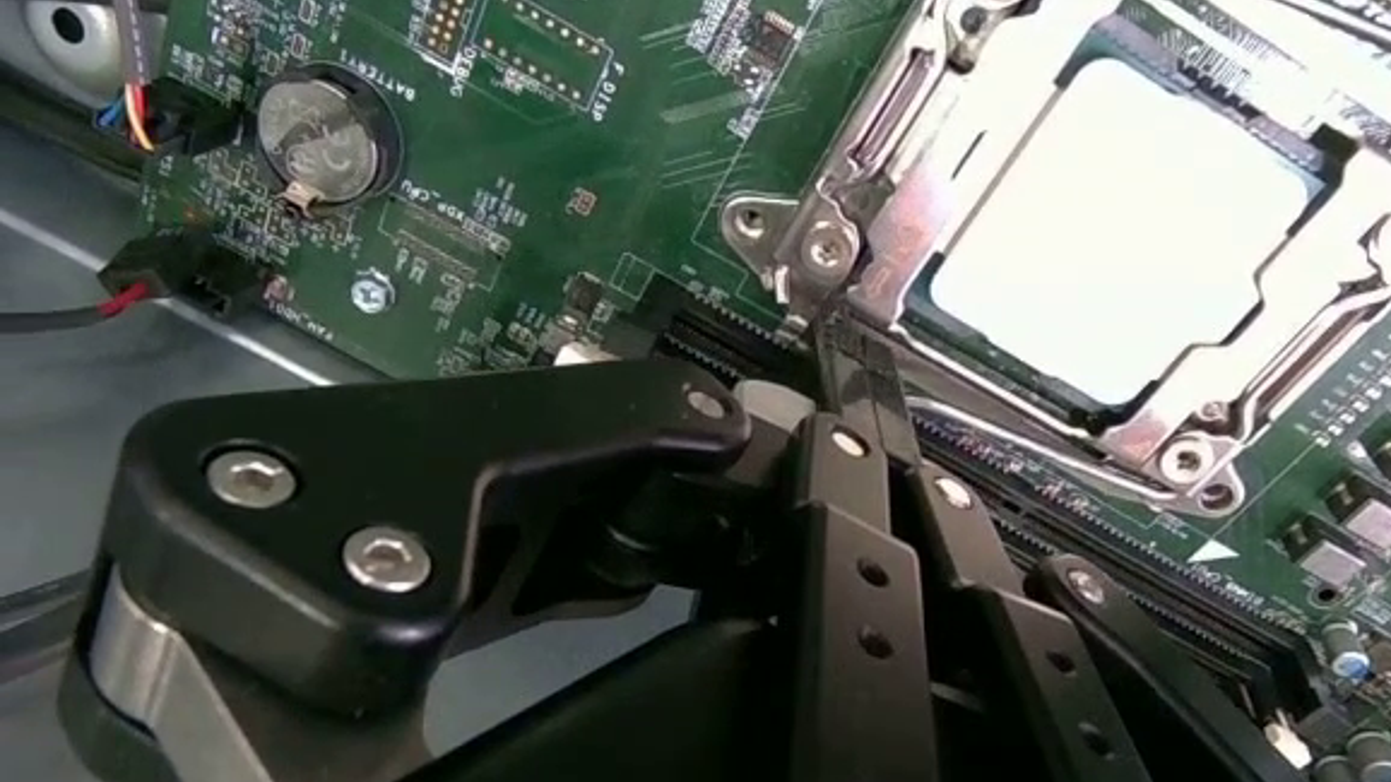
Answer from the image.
the coin battery est. width: 22 mm
camera depth of the cpu cover: 133 mm
the coin battery z-depth: 149 mm
the green motherboard distance to camera: 149 mm
